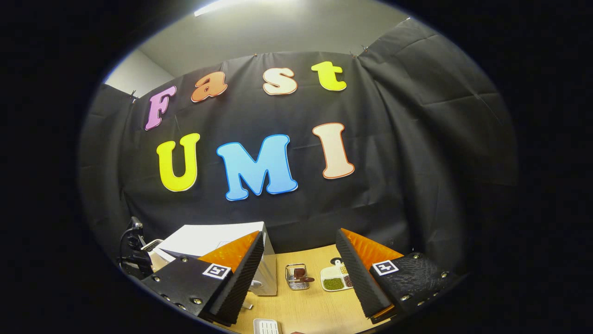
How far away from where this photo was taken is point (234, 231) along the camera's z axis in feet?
1.581

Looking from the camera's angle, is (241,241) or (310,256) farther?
(310,256)

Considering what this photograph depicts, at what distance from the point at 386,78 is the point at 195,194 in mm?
1215

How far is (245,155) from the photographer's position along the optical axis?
0.635m

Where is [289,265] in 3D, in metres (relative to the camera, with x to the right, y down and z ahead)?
(-0.032, 0.404, 0.450)

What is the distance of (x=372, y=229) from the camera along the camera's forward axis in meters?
0.687

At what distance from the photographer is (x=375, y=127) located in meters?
0.669

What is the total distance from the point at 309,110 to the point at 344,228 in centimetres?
69.9

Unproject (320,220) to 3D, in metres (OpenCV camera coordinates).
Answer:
(0.110, 0.278, 0.679)

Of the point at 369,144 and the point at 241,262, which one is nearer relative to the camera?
the point at 241,262

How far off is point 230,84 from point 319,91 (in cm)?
48.3

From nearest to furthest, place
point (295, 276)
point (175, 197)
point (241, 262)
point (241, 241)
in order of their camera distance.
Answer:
1. point (241, 262)
2. point (241, 241)
3. point (295, 276)
4. point (175, 197)

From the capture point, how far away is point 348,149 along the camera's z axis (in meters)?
0.692

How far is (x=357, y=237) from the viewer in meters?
0.115

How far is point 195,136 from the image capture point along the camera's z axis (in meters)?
0.568

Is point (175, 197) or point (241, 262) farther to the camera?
point (175, 197)

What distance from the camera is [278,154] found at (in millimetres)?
660

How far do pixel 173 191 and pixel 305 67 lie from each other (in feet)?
3.462

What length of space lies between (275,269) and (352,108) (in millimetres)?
947

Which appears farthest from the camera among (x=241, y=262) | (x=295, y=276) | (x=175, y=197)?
(x=175, y=197)

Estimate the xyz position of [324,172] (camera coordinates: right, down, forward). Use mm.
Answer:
(123, 12, 684)

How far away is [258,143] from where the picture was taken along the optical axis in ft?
2.105

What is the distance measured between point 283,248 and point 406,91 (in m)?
1.098
